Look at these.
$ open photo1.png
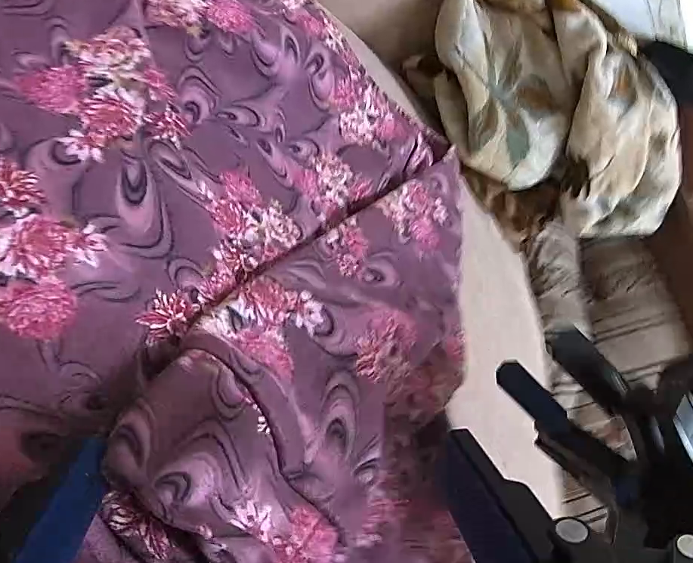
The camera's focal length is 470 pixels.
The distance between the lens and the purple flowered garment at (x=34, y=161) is 4.2 inches.
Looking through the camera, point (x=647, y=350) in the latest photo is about 26.6 inches away.
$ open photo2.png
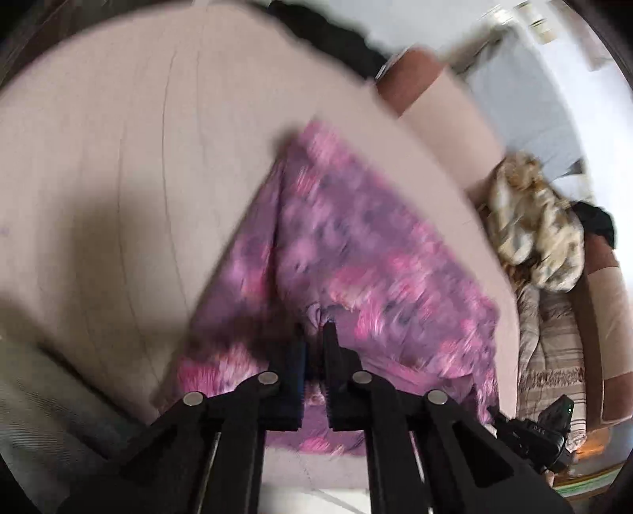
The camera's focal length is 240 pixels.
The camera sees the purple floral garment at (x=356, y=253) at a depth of 7.6 inches.
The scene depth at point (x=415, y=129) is 21.1 inches.
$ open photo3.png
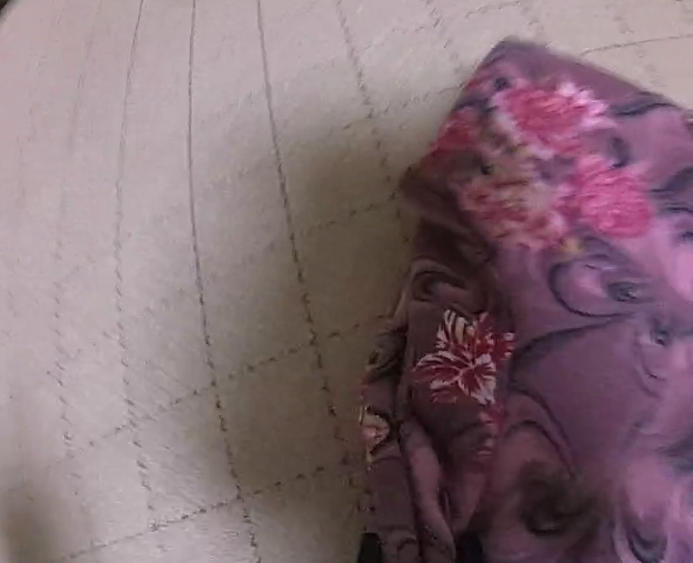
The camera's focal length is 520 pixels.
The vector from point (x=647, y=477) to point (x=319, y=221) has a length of 5.1 inches.
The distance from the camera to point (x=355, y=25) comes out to 7.7 inches.
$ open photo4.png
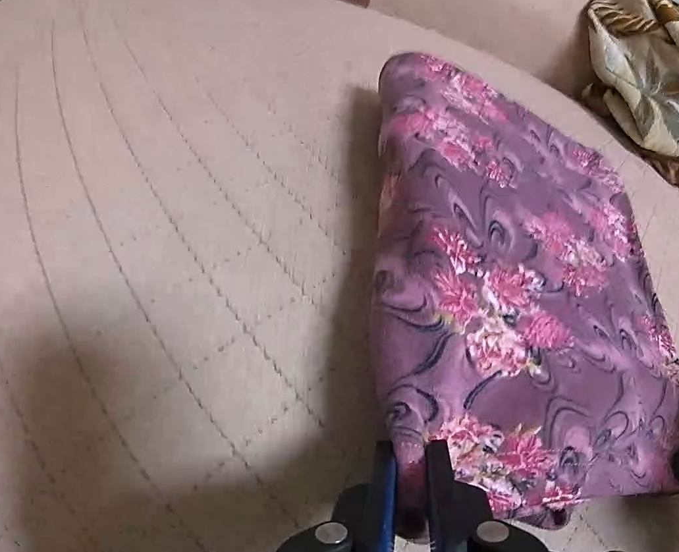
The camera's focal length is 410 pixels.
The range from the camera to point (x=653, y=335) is 7.9 inches.
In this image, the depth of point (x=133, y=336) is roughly 6.1 inches.
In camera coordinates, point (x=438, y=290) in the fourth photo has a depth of 6.2 inches.
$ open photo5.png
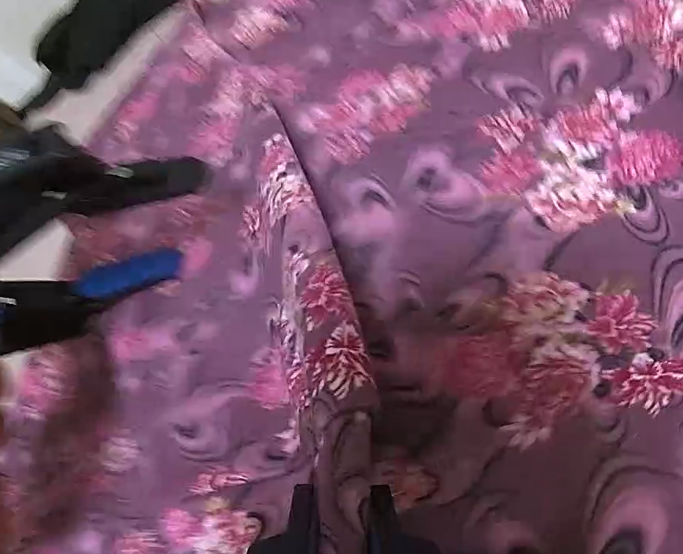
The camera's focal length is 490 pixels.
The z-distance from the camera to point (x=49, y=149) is 5.2 inches.
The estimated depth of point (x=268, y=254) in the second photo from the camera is 6.2 inches.
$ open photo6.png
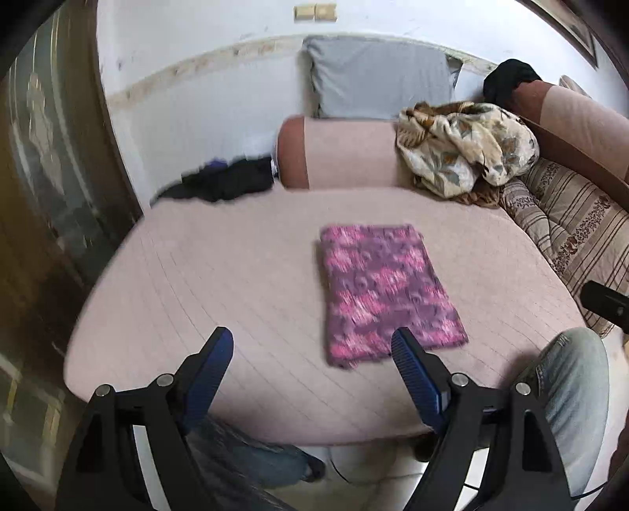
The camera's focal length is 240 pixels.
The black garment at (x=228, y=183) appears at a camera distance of 27.6 inches.
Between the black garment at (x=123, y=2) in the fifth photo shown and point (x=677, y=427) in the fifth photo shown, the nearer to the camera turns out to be point (x=677, y=427) in the fifth photo shown.
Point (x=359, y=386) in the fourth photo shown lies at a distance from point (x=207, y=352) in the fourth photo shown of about 2.6 inches.
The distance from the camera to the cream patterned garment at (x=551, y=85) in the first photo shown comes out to 19.5 inches.
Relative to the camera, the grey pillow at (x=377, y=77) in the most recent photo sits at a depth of 27.1 inches.
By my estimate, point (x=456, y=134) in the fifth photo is 6.6 inches from the camera.
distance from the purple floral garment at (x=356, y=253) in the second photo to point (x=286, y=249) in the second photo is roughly 2.4 inches
